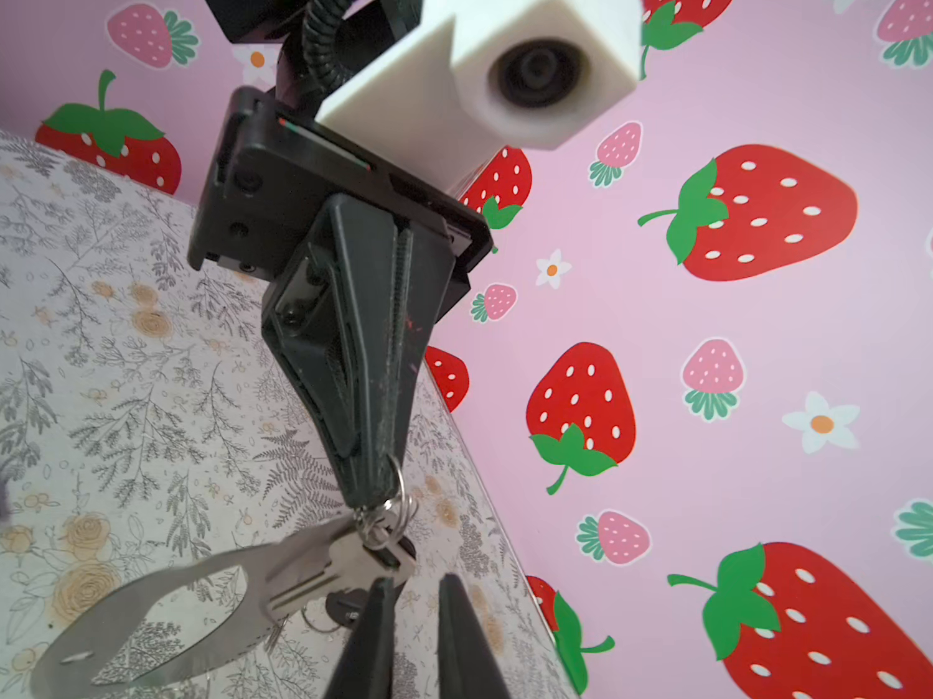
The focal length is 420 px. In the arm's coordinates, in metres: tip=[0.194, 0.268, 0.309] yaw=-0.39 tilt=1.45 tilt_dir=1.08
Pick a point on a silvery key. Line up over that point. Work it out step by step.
Silvery key: at (337, 569)
Going straight down, the gripper lands: below the image
Gap right in the image ≈ -0.002 m
Gap up in the image ≈ 0.021 m
Image right, in the arm's axes = (cos(yaw), sin(yaw)) = (cos(-0.39), sin(-0.39)) = (0.925, -0.380)
Image up, in the arm's axes = (-sin(yaw), cos(yaw)) = (0.380, 0.925)
Move = gap right * image right + gap up * image up = -0.002 * (0.925, -0.380) + 0.021 * (0.380, 0.925) = (0.006, 0.020) m
New position = tip + move = (0.194, 0.268) + (0.006, 0.020) = (0.200, 0.288) m
Distance to move = sqrt(0.006^2 + 0.020^2) = 0.021 m
Already lined up (within 0.02 m)? 0.021 >= 0.02, so no
